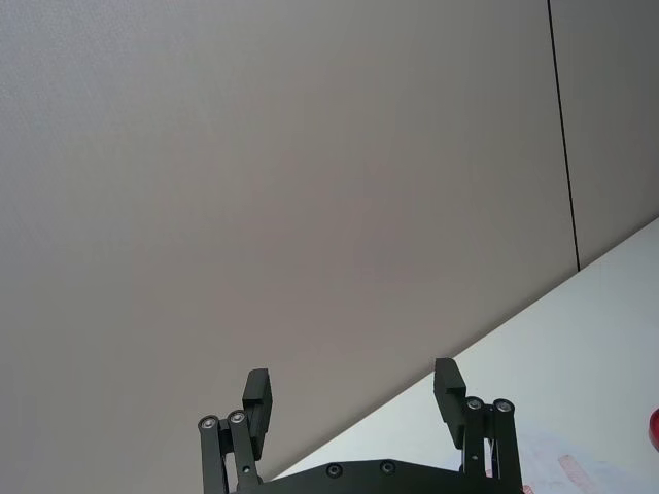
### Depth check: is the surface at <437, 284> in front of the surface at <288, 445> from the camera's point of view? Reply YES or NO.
NO.

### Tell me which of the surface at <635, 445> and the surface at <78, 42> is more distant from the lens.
surface at <635, 445>

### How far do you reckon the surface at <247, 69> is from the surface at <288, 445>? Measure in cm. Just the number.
32.0

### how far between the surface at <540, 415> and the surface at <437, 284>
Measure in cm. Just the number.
14.9

